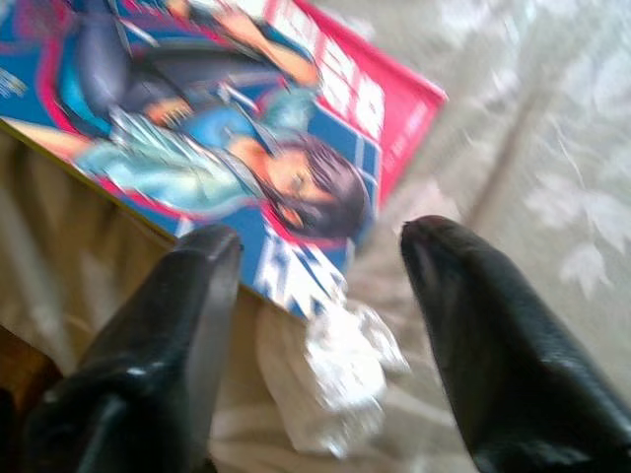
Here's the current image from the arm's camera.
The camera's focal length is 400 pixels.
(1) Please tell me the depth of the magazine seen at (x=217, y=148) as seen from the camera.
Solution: ~0.160 m.
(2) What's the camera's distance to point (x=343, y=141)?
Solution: ~0.176 m.
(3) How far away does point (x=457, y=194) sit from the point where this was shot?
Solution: ~0.192 m.
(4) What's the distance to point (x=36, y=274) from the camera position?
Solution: ~0.163 m.
